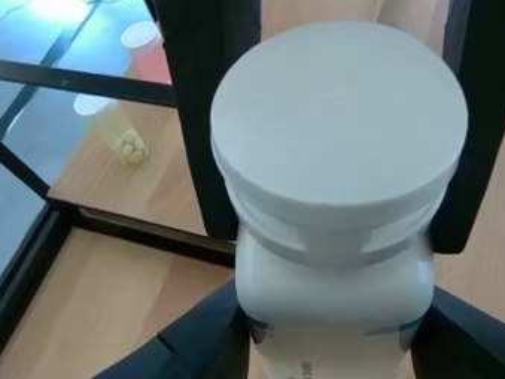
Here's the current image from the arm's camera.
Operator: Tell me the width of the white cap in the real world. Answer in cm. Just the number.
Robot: 3.5
